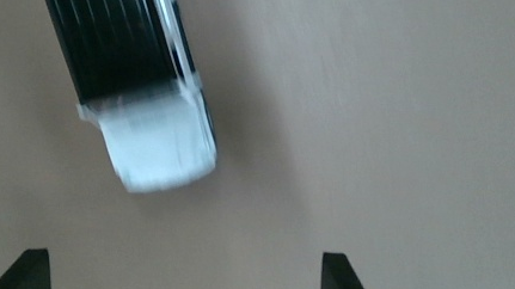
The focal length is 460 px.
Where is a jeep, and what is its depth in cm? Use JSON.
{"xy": [128, 51], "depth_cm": 18.4}
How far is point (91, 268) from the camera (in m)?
0.263
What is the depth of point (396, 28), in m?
0.237
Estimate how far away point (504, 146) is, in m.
0.248
